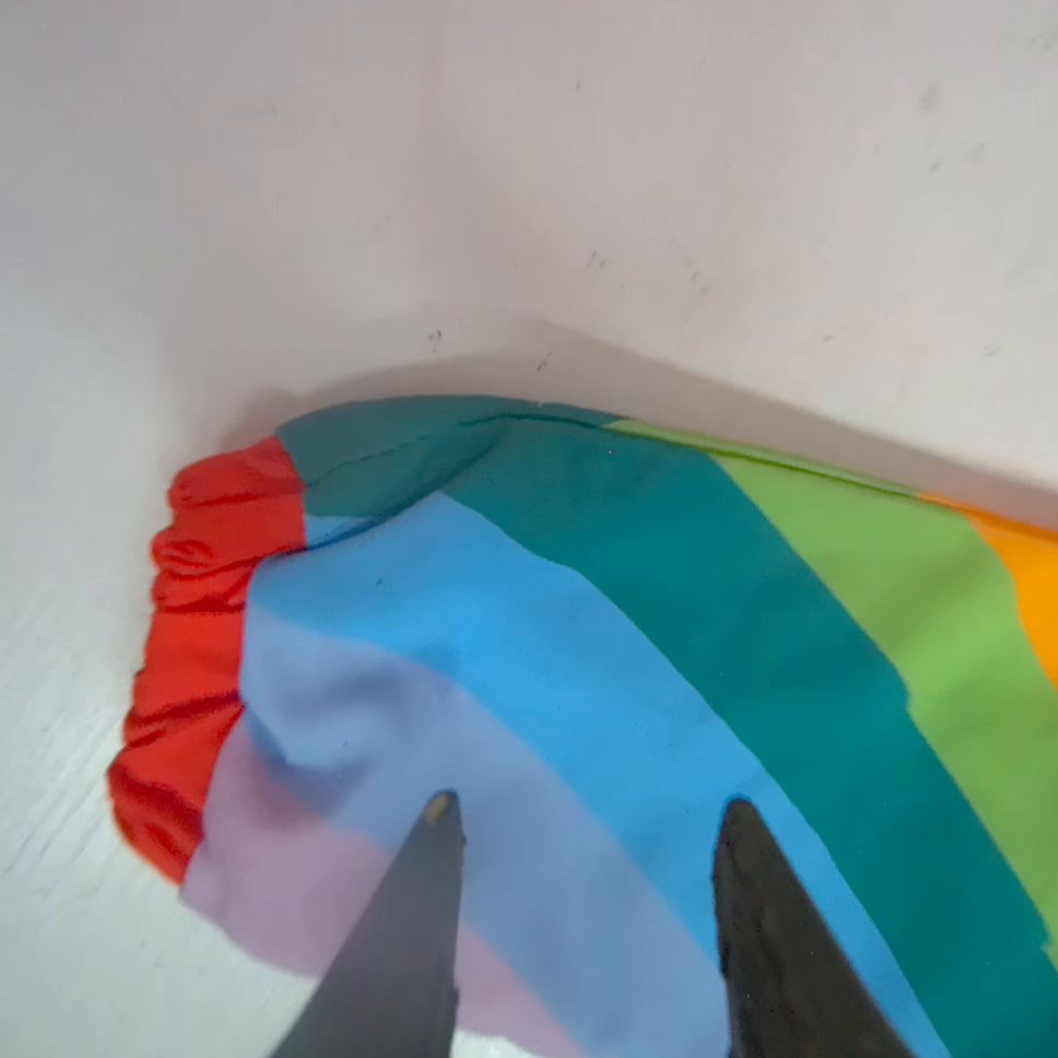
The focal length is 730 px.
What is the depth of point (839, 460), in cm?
17.5
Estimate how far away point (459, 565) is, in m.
0.142
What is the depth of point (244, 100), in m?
0.145
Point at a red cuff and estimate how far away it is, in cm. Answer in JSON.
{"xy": [187, 686], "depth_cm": 14.3}
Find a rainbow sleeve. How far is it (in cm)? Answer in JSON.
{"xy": [551, 643], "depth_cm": 14.9}
